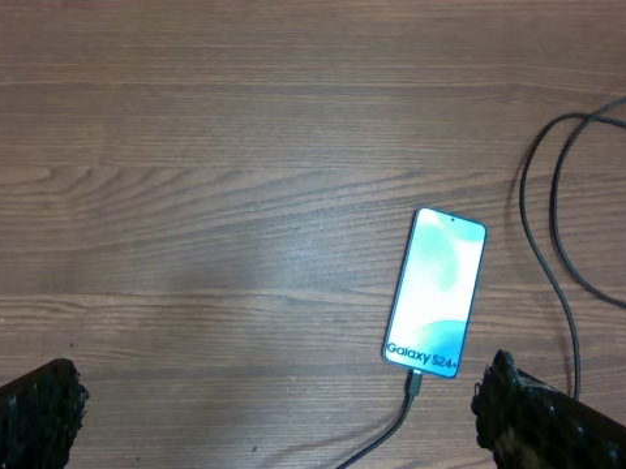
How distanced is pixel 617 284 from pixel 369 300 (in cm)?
26.9

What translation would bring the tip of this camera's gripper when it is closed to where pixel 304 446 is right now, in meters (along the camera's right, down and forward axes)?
(-0.002, 0.164, 0.298)

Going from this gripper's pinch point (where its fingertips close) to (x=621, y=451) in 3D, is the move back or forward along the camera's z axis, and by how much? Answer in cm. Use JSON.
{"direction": "back", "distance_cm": 3.2}

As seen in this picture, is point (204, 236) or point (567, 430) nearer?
point (567, 430)

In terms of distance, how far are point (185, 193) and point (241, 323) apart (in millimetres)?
138

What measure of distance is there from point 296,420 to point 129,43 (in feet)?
1.352

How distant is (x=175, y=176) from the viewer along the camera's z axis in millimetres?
412

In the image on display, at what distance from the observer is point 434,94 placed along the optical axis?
0.466 m

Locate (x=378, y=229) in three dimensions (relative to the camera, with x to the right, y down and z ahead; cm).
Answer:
(6.6, -0.5, 43.4)

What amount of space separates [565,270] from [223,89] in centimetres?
40.3

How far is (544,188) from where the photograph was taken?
0.467m

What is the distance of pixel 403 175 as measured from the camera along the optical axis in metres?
0.447

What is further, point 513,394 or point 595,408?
point 595,408

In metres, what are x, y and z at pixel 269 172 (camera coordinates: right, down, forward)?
(-0.045, -0.062, 0.427)

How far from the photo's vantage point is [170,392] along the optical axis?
38.2 centimetres

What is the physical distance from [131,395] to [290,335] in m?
0.156

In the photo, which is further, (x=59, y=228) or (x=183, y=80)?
(x=183, y=80)

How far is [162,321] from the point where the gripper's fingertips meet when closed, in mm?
328

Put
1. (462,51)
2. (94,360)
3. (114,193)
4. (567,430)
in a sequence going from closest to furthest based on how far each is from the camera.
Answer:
(567,430)
(94,360)
(114,193)
(462,51)

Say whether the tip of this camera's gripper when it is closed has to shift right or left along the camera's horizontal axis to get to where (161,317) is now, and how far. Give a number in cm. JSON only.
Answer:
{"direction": "left", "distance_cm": 13.7}

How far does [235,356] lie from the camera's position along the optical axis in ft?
1.298

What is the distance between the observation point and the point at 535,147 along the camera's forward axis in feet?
1.553

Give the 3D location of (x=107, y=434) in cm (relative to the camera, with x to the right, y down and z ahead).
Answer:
(-18.6, 18.1, 37.0)

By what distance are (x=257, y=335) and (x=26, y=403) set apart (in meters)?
0.334

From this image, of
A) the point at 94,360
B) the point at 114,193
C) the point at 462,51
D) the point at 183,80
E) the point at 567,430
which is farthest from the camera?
the point at 462,51

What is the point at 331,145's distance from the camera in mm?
440

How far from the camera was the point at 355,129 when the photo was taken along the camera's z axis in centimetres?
44.7
